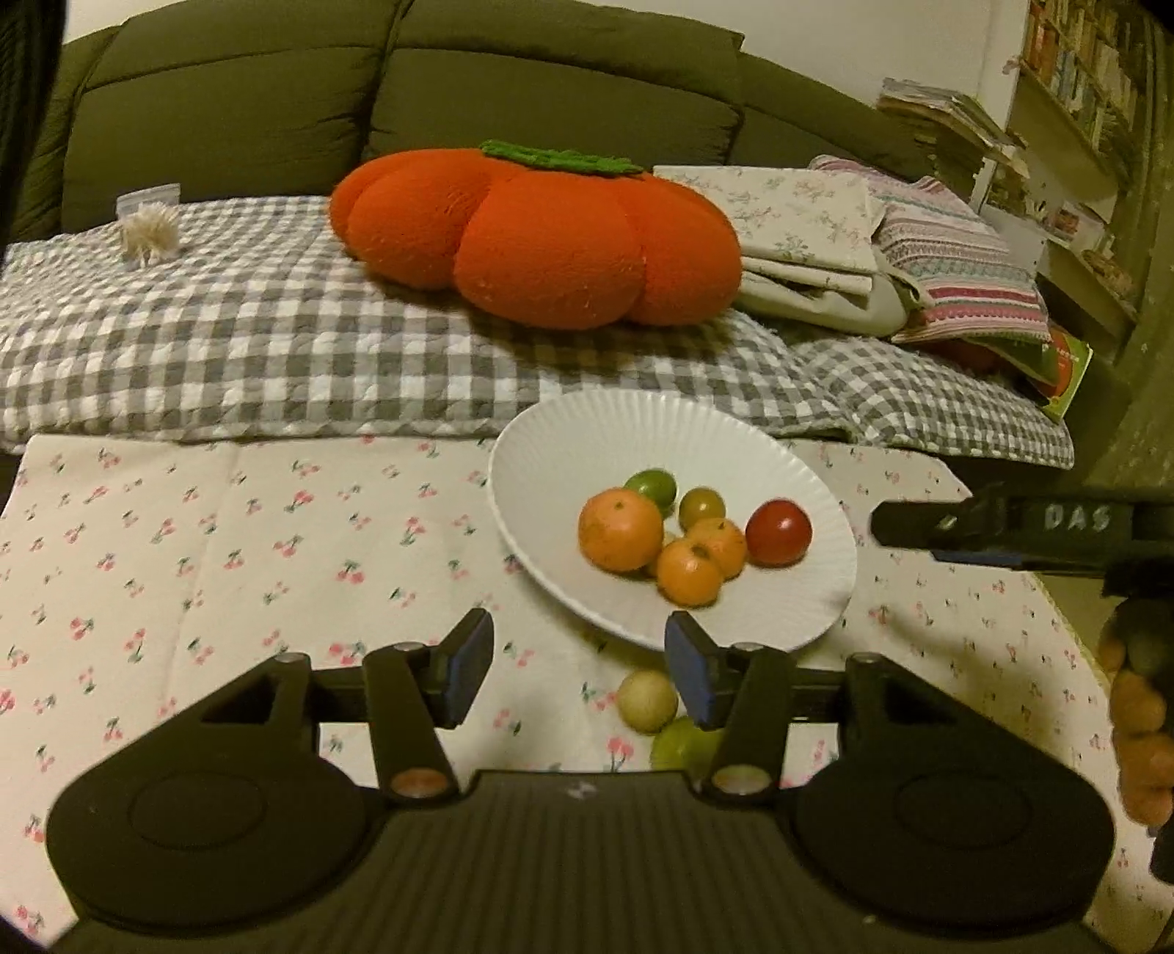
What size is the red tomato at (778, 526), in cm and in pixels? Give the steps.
True span ≈ 3.7 cm
Endpoints: (778, 499), (778, 567)
Span in the image = 567 − 499 = 68 px
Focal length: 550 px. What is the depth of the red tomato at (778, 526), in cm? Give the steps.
Depth = focal length × true span ÷ span in the image = 550 × 3.7 ÷ 68 = 29.9 cm
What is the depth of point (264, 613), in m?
0.223
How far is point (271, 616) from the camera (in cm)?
22.3
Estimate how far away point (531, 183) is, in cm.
33.6
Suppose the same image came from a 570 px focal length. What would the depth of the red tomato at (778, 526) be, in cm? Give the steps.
Depth = focal length × true span ÷ span in the image = 570 × 3.7 ÷ 68 = 31.0 cm
